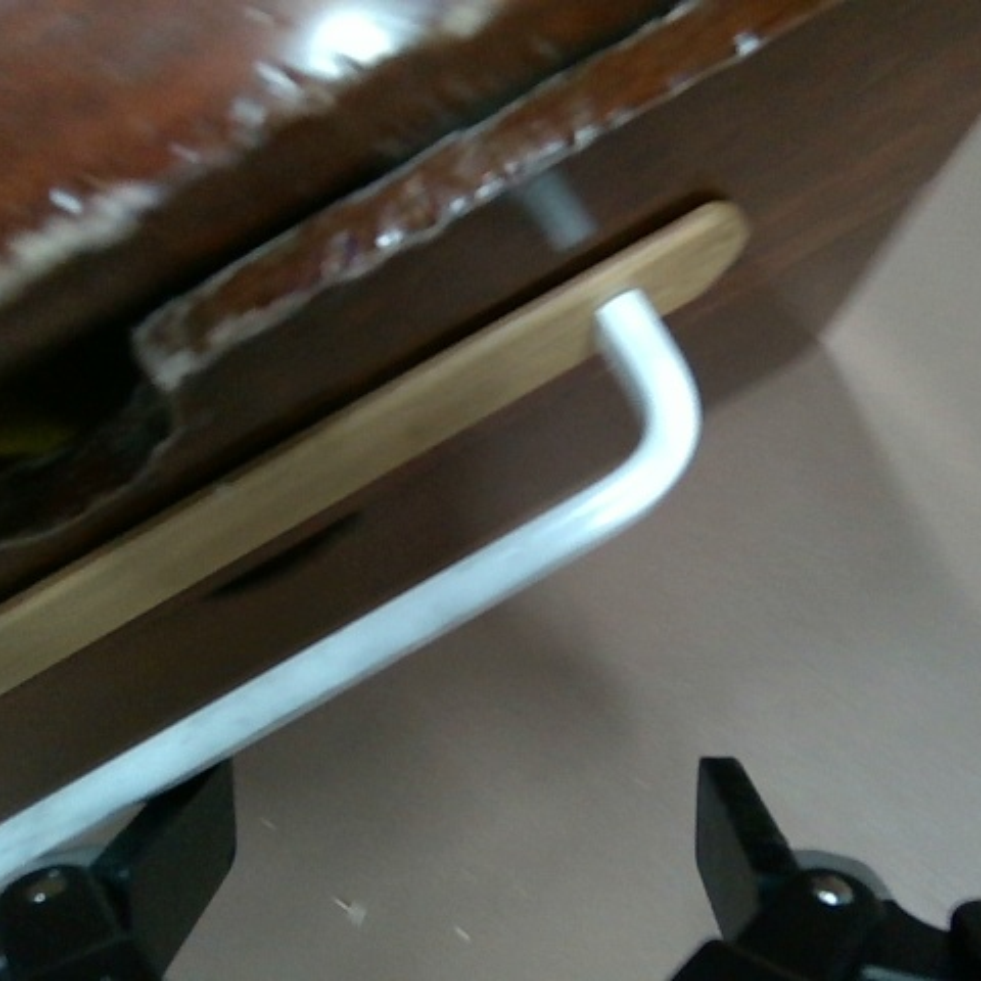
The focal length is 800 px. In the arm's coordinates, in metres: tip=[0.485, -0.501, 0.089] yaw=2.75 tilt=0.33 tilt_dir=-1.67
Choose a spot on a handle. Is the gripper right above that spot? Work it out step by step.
Handle: at (636, 346)
Going straight down, the gripper lands at: (514, 756)
Offset right in the image ~ 0.037 m
Offset up in the image ~ 0.074 m
Image right, in the arm's axes = (cos(yaw), sin(yaw)) = (cos(2.75), sin(2.75)) = (-0.924, 0.382)
Image up, in the arm's axes = (-sin(yaw), cos(yaw)) = (-0.382, -0.924)
Move = offset right * image right + offset up * image up = 0.037 * (-0.924, 0.382) + 0.074 * (-0.382, -0.924) = (-0.062, -0.054) m
New position = tip + move = (0.485, -0.501) + (-0.062, -0.054) = (0.423, -0.555) m
Length of the move = sqrt((-0.062)**2 + (-0.054)**2) = 0.082 m
Lined up (within 0.02 m)? 0.082 >= 0.02, so no
